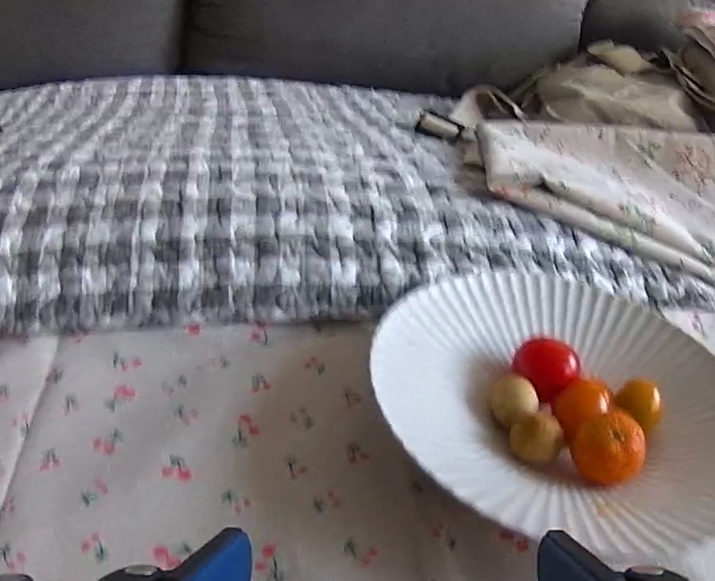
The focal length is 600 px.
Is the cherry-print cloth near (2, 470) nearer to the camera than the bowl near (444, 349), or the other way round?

The cherry-print cloth

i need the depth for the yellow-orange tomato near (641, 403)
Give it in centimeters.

~29.0 centimetres

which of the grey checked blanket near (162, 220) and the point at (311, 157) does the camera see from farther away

The point at (311, 157)

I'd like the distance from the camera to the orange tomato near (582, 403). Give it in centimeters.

~29.0 centimetres

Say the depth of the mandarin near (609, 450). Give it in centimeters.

~25.7 centimetres

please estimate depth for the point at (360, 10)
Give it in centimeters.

~78.0 centimetres

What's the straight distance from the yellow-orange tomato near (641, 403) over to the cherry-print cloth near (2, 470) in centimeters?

~33.6 centimetres

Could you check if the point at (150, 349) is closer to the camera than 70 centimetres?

Yes

